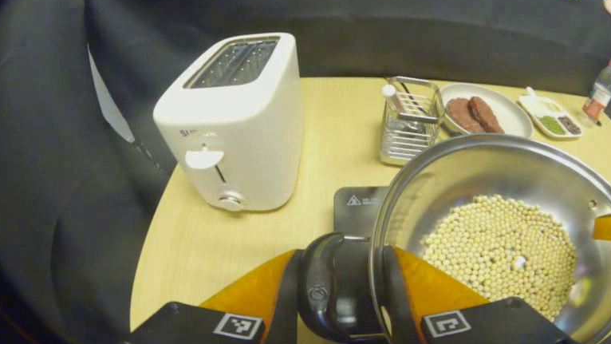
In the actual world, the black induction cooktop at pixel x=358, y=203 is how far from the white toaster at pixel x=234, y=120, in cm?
16.6 centimetres
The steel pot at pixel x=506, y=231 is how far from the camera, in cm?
19.7 centimetres
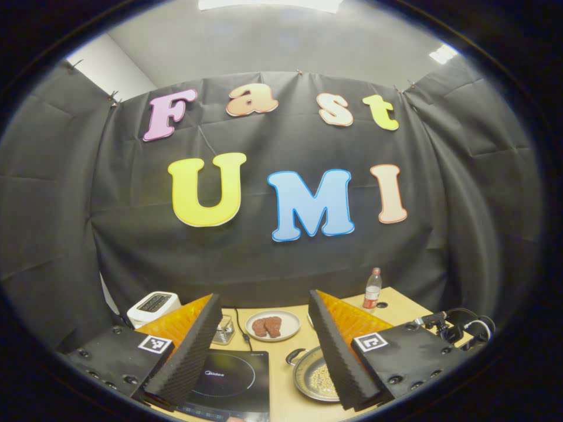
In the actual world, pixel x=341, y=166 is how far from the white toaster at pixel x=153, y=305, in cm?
105.7 centimetres
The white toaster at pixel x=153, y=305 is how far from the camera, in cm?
48.0 centimetres
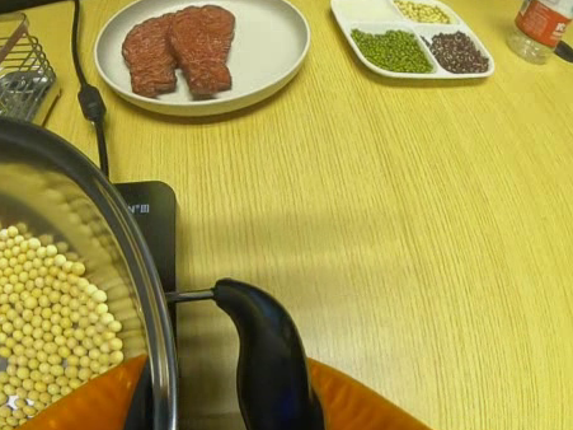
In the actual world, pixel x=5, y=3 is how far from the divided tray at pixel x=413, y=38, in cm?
55.8 centimetres
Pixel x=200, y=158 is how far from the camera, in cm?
34.4 centimetres
